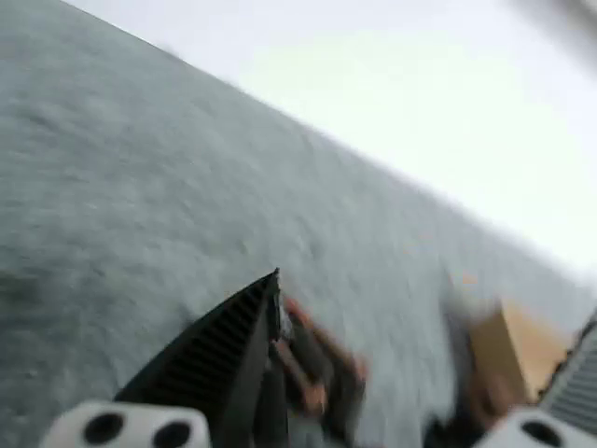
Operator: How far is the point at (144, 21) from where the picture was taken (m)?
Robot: 0.387 m
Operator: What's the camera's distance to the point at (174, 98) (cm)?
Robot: 35.8 cm
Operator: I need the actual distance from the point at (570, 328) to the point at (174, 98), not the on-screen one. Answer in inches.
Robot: 20.1 in
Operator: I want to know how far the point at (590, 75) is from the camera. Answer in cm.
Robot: 45.5 cm
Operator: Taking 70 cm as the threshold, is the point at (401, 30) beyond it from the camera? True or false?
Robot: False
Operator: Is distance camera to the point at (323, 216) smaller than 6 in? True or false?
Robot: False
